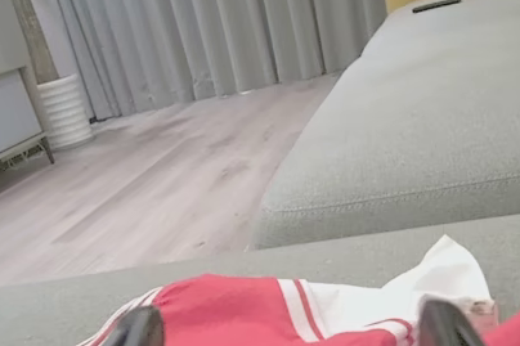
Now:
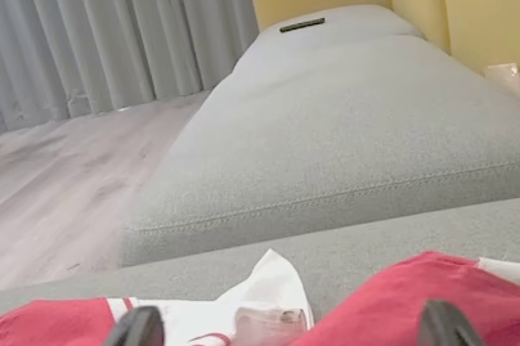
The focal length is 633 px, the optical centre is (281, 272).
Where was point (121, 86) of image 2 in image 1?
[245, 69]
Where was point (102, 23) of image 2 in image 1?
[229, 7]
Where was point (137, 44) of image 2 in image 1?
[262, 27]
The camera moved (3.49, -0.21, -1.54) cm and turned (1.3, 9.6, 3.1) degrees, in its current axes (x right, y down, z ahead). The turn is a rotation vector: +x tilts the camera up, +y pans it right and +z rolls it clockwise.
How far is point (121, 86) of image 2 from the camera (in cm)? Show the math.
In image 1: (245, 69)
Lens distortion: small
With the camera's turn undone = (245, 69) rotated by (-1.3, -9.6, -3.1) degrees = (126, 85)
Parallax in x = 126 − 121 = 5 px, too small to triangulate
Estimated depth ≈ 392.8 cm
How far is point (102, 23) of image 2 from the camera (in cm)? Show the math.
In image 1: (229, 7)
Lens distortion: small
With the camera's turn undone = (229, 7) rotated by (-1.3, -9.6, -3.1) degrees = (106, 22)
Parallax in x = 106 − 102 = 4 px, too small to triangulate
Estimated depth ≈ 377.7 cm
